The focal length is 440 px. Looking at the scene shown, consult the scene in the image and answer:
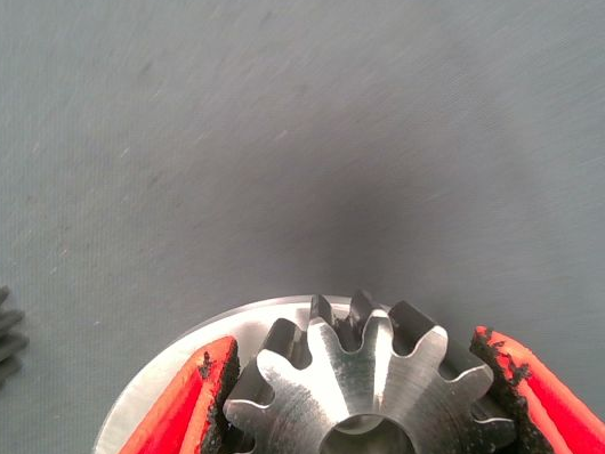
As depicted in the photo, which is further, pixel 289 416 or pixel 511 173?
pixel 511 173

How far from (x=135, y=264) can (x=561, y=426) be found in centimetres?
11.2

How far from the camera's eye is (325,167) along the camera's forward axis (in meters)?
0.12

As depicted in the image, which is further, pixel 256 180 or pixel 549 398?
pixel 256 180

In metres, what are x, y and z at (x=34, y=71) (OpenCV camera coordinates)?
(-0.074, -0.043, 0.123)

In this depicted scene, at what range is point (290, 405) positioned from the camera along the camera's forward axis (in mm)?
70

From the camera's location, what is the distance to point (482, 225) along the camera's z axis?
12.6 cm

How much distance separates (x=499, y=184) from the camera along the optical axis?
12.4 centimetres

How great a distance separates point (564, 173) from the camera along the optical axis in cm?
12.3

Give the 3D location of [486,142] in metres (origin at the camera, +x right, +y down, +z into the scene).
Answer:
(0.052, -0.024, 0.122)

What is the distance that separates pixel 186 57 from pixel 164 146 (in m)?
0.03

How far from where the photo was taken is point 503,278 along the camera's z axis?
127 millimetres

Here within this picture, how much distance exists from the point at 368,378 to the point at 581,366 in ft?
0.32

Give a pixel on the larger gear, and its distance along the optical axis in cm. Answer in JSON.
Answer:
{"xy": [364, 423], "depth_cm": 7.6}

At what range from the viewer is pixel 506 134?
0.12m

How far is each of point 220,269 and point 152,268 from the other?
2.0 cm

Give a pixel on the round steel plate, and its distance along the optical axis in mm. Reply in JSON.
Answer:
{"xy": [147, 394], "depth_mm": 128}

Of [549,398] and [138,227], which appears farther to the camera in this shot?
[138,227]

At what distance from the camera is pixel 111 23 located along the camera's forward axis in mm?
121
